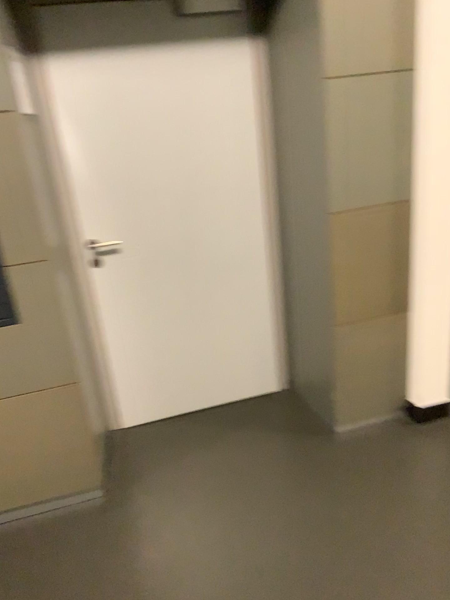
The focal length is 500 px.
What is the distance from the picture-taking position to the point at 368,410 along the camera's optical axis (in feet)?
7.84

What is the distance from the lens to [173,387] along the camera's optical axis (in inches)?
105

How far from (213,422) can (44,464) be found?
88 cm

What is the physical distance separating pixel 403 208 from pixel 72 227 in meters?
1.37

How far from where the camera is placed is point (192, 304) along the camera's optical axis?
2555mm

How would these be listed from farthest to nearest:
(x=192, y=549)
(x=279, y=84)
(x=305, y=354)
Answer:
1. (x=305, y=354)
2. (x=279, y=84)
3. (x=192, y=549)

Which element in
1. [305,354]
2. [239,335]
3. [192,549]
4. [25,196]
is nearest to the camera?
[192,549]

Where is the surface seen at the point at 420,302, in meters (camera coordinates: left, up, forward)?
(-0.83, -0.01, 2.12)

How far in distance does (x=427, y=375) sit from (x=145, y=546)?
1.38 metres

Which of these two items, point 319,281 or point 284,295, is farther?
point 284,295

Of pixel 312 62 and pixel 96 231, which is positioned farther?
pixel 96 231

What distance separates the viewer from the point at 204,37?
7.03 ft

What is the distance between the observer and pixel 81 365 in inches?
82.0

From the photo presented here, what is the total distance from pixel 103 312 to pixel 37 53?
1154 millimetres

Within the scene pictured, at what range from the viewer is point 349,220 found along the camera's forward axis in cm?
209

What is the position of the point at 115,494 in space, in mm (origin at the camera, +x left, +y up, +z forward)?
(478, -848, 2178)

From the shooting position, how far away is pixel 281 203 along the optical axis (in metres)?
2.44

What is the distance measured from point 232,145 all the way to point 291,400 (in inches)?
54.0

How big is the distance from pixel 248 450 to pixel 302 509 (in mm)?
445

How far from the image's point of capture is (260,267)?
257cm

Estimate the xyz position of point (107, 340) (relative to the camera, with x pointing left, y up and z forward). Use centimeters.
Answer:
(59, -20, 251)

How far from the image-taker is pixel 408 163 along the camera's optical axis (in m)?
1.98

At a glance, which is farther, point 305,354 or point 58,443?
point 305,354
